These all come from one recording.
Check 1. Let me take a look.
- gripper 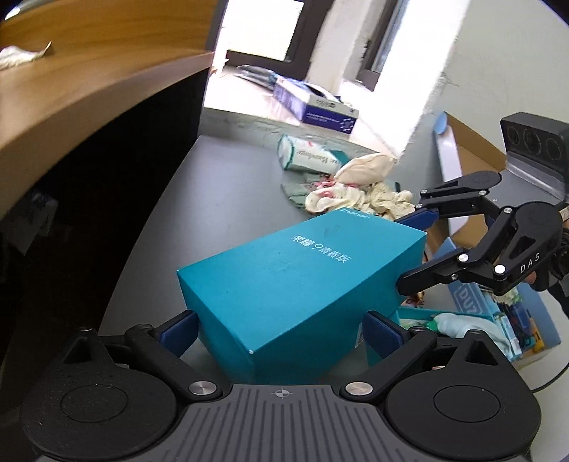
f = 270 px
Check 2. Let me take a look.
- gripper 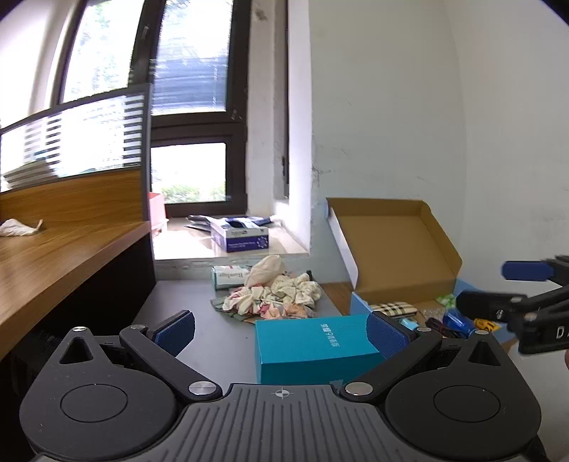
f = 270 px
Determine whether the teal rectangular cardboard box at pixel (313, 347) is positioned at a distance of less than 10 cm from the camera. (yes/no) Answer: No.
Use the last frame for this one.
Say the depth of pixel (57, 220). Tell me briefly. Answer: It's roughly 53.6 cm from the lens.
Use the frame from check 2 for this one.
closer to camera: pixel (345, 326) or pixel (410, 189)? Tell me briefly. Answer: It's pixel (345, 326).
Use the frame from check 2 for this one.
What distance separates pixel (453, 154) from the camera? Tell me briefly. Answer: Its depth is about 72.5 cm.
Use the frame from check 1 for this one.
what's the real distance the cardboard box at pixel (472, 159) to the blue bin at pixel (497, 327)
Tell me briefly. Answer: My estimate is 46.0 cm.
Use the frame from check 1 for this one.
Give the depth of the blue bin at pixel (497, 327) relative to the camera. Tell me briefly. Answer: 19.9 cm from the camera.
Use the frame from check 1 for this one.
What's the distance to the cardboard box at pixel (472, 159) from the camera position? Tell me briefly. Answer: That's 47.8 cm.
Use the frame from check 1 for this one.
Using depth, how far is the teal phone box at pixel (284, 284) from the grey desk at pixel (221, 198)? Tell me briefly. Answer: I'd say 22.6 cm.
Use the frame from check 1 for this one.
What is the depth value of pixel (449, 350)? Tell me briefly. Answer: Approximately 8.0 cm.
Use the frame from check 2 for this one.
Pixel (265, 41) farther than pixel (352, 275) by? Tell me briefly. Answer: 68.4 cm behind.
